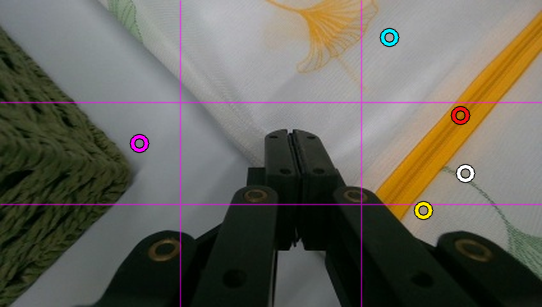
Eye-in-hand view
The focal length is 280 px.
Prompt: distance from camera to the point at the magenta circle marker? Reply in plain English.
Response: That's 12.0 centimetres.

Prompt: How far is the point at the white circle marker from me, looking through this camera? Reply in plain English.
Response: I'd estimate 11.7 centimetres.

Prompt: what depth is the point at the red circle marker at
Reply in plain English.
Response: Approximately 12.0 centimetres.

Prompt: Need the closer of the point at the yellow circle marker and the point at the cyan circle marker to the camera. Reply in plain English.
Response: Pretty sure it's the point at the yellow circle marker.

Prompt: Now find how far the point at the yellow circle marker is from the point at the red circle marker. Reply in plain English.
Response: The distance is about 5.0 centimetres.

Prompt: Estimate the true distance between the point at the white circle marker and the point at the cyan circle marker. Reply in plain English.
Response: roughly 6.9 centimetres

